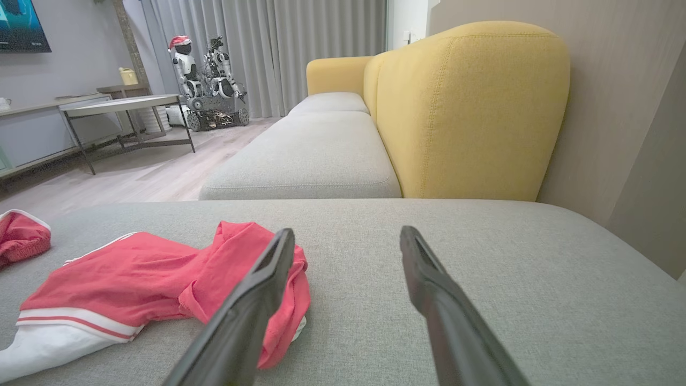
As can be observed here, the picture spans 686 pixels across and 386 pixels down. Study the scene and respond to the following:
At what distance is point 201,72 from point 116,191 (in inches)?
95.73

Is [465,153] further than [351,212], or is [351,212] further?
[465,153]

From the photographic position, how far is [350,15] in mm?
3140

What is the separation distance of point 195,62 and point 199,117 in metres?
0.816

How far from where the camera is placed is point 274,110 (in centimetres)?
367.5

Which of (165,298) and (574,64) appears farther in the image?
(574,64)

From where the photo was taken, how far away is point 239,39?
128.91 inches

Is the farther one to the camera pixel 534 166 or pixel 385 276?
pixel 534 166

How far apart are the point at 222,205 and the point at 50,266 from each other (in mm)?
260

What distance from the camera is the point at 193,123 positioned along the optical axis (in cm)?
306.8

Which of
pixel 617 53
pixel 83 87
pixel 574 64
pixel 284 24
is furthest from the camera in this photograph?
pixel 284 24

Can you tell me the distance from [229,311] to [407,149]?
26.82 inches

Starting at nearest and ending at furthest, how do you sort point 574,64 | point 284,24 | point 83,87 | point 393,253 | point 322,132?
point 393,253 → point 574,64 → point 322,132 → point 83,87 → point 284,24

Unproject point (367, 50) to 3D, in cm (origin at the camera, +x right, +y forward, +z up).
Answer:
(30.0, 331.6, 207.0)

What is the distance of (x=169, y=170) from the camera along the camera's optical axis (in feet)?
6.129

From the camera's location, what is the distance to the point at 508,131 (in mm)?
545

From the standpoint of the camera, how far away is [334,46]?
3.303 metres

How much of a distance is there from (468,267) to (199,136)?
123.20 inches

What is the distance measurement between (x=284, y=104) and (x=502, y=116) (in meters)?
3.560

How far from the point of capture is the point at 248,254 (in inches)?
10.66

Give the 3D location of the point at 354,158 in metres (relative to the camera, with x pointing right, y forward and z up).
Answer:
(0.032, 0.779, 0.165)

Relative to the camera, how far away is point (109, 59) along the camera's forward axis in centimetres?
262.7

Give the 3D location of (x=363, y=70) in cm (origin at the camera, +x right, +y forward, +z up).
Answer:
(19.7, 258.7, 141.5)
